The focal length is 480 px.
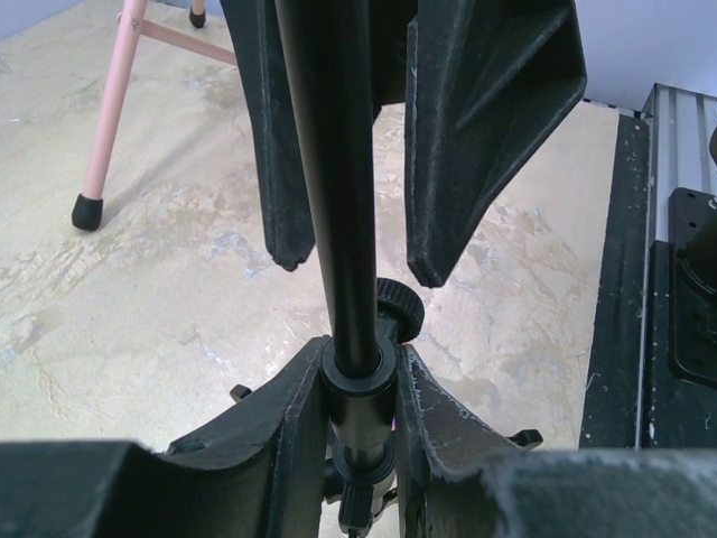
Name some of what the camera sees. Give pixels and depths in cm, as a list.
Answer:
- tripod [327,168]: 6.9 cm

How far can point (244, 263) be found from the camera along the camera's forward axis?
37.2cm

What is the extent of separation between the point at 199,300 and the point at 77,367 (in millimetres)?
84

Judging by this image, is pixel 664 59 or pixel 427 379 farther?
pixel 664 59

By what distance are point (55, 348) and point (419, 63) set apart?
0.316 meters

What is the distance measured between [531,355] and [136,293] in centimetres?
28.1

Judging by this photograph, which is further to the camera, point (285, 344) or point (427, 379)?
point (285, 344)

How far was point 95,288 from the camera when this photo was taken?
0.355m

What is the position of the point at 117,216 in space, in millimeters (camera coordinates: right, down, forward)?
(-195, -42, 403)

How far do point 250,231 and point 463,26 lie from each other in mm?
306

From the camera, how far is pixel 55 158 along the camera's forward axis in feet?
1.478

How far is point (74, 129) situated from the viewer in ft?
1.574

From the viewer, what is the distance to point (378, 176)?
0.439m

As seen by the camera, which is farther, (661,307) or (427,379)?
(661,307)

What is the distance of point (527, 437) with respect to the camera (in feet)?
0.883

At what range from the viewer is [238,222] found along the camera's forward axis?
0.400 metres

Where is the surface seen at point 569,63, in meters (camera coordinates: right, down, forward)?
(0.059, -0.058, 0.132)

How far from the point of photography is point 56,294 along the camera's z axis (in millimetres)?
352
